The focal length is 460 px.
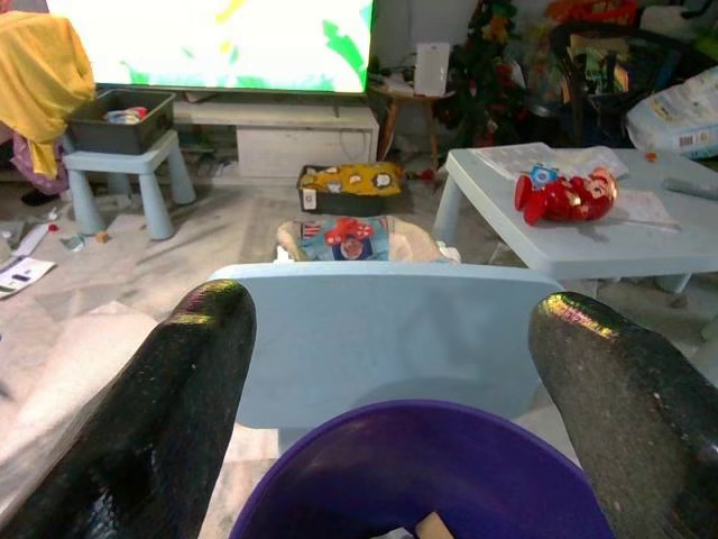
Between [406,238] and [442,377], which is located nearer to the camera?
[442,377]

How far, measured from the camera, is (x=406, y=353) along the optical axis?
0.425 metres

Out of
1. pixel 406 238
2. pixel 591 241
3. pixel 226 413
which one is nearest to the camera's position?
pixel 226 413

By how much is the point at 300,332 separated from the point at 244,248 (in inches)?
39.35

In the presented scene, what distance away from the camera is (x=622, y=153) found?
113.9 centimetres

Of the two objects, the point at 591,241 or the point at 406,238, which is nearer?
the point at 591,241

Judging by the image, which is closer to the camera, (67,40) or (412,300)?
(412,300)

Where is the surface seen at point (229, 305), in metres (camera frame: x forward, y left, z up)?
(0.087, 0.026, -0.007)

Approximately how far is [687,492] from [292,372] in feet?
1.265

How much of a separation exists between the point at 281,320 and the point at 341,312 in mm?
53

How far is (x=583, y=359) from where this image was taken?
3.20 inches

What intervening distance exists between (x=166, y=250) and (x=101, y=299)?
0.774 feet

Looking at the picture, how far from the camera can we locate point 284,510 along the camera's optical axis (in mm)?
312

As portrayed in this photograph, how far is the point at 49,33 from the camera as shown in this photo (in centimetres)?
117.8

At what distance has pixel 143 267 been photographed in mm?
1243

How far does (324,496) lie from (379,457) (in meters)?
0.052

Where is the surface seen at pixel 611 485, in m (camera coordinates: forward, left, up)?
(0.074, -0.041, -0.036)

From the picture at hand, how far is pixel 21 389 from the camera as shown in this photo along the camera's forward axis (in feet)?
2.997

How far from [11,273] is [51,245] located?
0.439 ft

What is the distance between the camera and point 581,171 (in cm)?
97.7

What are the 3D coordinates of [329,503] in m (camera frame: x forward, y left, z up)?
(0.362, 0.026, -0.189)

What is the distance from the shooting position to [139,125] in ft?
4.051

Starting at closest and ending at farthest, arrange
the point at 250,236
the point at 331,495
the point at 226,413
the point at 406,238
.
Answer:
the point at 226,413 → the point at 331,495 → the point at 406,238 → the point at 250,236
